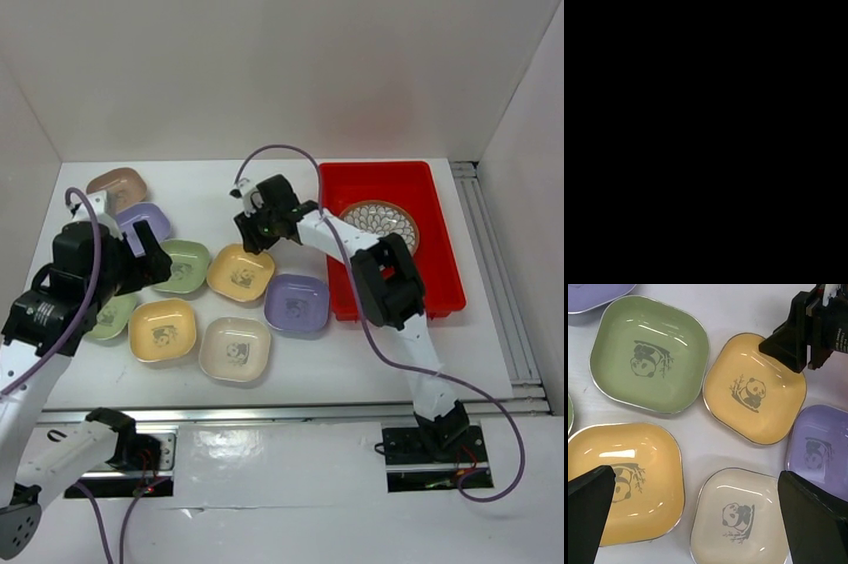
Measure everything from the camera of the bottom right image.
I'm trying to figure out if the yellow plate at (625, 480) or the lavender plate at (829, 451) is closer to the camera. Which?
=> the yellow plate
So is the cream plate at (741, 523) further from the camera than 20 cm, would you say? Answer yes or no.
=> yes
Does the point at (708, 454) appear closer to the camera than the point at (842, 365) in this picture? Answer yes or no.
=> yes
